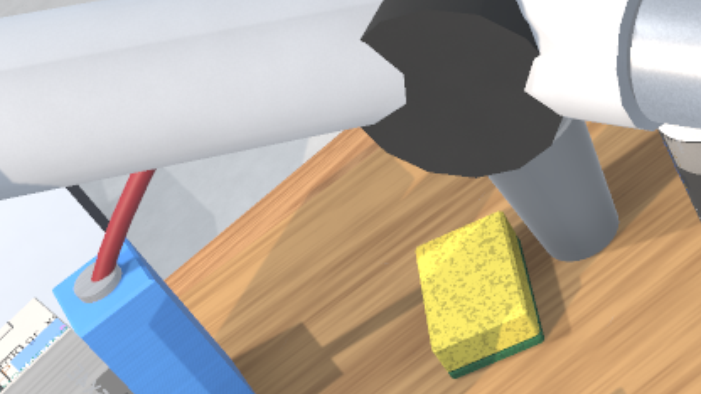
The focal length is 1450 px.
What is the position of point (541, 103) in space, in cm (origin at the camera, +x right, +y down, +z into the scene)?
(5.9, -2.9, 44.9)

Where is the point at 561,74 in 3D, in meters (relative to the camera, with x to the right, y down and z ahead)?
(0.063, -0.037, 0.434)

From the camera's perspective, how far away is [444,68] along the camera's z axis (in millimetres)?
448

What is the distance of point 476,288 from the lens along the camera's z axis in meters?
0.795

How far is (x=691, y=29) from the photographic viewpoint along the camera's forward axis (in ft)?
1.334

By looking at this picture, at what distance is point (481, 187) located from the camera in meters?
0.899

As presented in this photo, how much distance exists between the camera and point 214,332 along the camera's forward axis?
0.925 meters

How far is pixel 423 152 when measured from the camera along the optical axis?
47.7cm

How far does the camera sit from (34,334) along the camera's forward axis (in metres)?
0.687

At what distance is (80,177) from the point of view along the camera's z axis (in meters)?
0.451

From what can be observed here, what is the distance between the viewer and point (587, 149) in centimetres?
77.3
